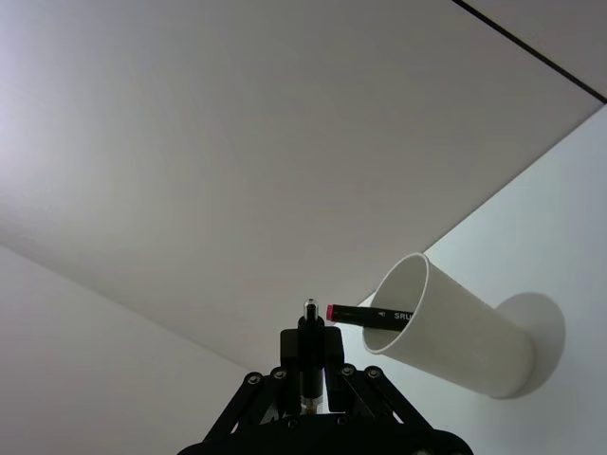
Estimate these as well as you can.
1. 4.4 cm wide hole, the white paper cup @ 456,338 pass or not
No.
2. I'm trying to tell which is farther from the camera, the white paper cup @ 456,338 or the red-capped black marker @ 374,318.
The red-capped black marker.
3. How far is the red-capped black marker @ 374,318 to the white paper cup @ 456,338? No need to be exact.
3 in.
